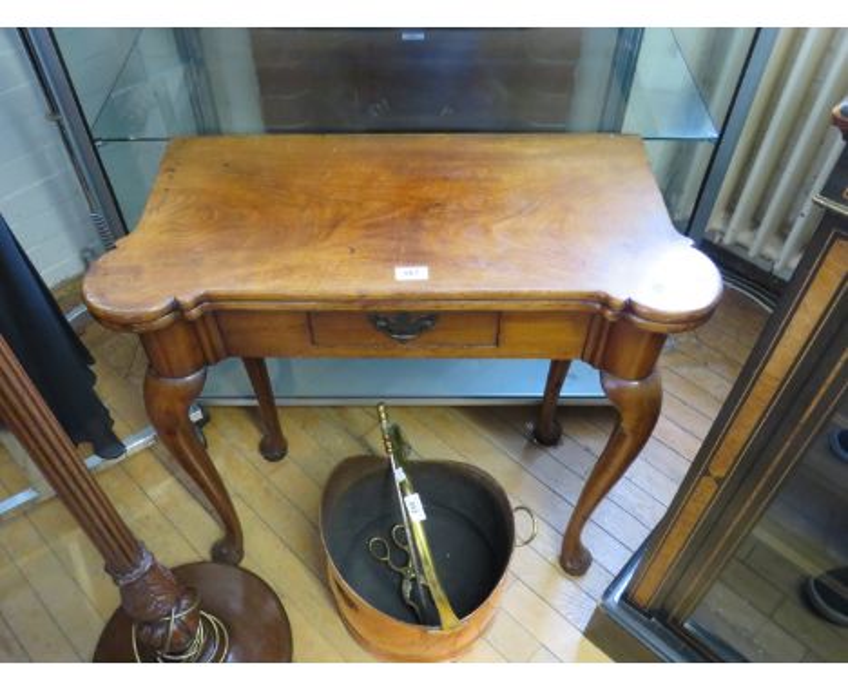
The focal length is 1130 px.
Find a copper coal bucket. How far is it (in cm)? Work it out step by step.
Pixel: (452, 544)
Edge pixels: (383, 459), (452, 658)
Size in pixels = √((452 - 383)² + (658 - 459)²) = 211 px
True size ≈ 36.9 cm
Depth = focal length · true size / size in pixels = 1130 · 36.9 / 211 = 197.6 cm
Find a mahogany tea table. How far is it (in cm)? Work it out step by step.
Pixel: (404, 276)
Edge pixels: (89, 276), (714, 270)
Size in pixels = √((714 - 89)² + (276 - 270)²) = 625 px
True size ≈ 90.6 cm
Depth = focal length · true size / size in pixels = 1130 · 90.6 / 625 = 163.8 cm
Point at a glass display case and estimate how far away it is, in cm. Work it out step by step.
Pixel: (403, 100)
Edge pixels: (93, 133), (718, 133)
Size in pixels = 718 - 93 = 625 px
True size ≈ 111.2 cm
Depth = focal length · true size / size in pixels = 1130 · 111.2 / 625 = 201.0 cm
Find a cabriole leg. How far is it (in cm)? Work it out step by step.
Pixel: (613, 457)
Edge pixels: (566, 571), (655, 372)
Size in pixels = √((655 - 566)² + (571 - 372)²) = 218 px
True size ≈ 32.9 cm
Depth = focal length · true size / size in pixels = 1130 · 32.9 / 218 = 170.5 cm
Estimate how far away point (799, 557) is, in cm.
161.1
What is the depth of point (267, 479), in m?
2.215
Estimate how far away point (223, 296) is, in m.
1.562
